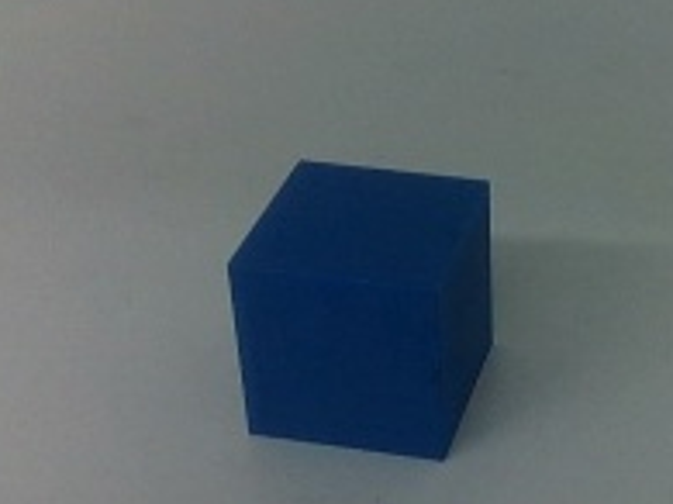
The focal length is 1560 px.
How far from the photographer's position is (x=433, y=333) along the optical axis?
356mm

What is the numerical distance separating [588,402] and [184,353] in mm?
110

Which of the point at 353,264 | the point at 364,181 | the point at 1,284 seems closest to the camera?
the point at 353,264

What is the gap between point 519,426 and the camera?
0.397 metres

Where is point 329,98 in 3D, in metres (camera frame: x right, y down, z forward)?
(-0.002, -0.054, 0.550)

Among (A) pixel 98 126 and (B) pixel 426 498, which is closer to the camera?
(B) pixel 426 498

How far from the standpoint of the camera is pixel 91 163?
20.36 inches

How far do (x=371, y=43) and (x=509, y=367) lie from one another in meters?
0.202

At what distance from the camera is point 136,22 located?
1.971 ft

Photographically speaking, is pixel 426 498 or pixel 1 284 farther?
pixel 1 284

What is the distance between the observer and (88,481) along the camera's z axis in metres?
0.391

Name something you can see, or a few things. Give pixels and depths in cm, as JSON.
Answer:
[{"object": "blue cube", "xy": [360, 308], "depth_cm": 35.8}]

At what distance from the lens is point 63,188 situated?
50.5cm

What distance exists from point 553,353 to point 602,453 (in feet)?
0.136

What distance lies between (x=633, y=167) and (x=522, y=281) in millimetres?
76

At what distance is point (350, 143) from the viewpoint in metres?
0.524

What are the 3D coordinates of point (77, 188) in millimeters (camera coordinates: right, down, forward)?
(-80, -20, 505)

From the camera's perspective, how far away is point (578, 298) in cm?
44.2
